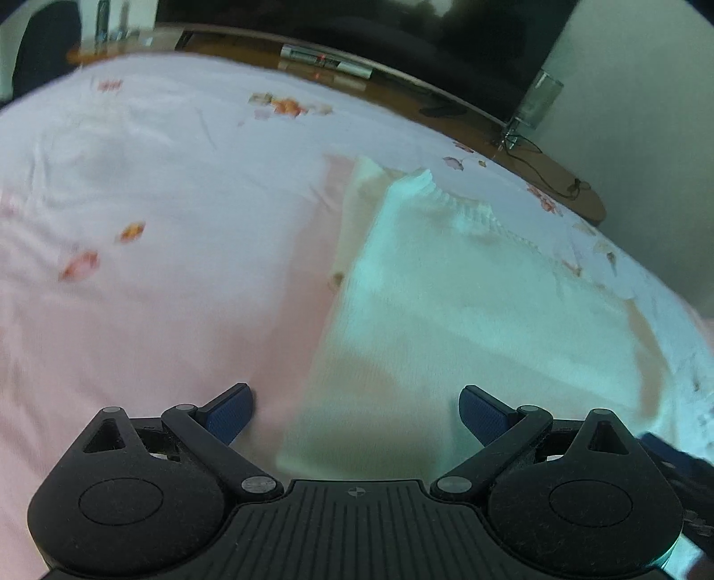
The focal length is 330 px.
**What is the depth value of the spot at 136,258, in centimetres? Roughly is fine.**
I'd estimate 16 cm.

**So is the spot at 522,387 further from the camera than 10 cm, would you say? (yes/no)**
Yes

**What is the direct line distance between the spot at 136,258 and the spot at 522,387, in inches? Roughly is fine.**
About 10 in apart.

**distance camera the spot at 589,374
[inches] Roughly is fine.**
Approximately 9 in.

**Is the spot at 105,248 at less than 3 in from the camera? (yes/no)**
No

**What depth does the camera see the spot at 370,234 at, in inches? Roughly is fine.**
I'd estimate 9 in.

